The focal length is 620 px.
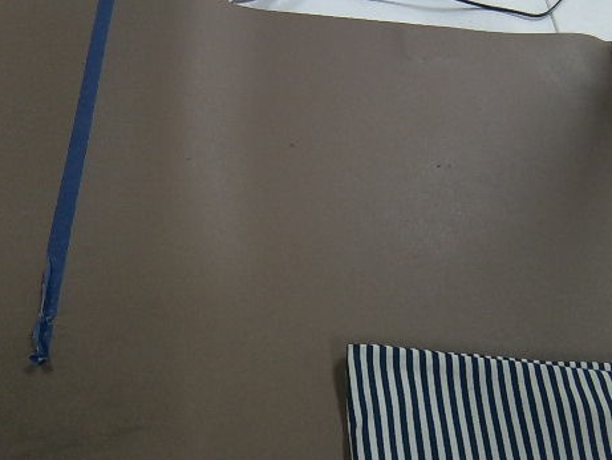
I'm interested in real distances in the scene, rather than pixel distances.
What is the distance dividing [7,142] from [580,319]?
0.331m

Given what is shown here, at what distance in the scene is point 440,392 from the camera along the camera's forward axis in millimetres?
303

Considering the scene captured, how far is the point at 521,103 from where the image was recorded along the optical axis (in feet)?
1.367

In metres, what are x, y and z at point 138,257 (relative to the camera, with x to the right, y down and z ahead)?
(-0.086, 0.014, 0.320)

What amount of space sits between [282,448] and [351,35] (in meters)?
0.279

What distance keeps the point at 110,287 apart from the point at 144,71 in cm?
14.8

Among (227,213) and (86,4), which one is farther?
(86,4)

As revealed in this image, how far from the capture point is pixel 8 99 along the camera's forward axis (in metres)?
0.360

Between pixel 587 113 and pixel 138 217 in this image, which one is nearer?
pixel 138 217

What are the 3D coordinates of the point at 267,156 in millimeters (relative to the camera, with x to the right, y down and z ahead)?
(-23, -43, 365)

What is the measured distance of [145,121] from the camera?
0.365 metres

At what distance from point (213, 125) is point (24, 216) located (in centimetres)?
11.6

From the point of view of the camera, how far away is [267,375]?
0.975 ft

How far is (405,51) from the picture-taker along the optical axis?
42.7 cm

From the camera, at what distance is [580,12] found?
2.137ft

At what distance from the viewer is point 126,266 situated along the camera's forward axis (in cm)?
31.6

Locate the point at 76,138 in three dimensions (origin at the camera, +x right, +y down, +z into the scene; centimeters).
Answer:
(-13.0, -5.2, 35.2)

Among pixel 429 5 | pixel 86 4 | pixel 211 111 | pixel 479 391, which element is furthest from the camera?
pixel 429 5

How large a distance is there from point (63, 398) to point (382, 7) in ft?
1.587

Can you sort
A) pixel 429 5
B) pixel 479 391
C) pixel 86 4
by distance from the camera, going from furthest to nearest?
pixel 429 5
pixel 86 4
pixel 479 391

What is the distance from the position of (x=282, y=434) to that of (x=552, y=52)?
0.335 metres

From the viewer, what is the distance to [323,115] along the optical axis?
0.387 m

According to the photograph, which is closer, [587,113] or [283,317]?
[283,317]
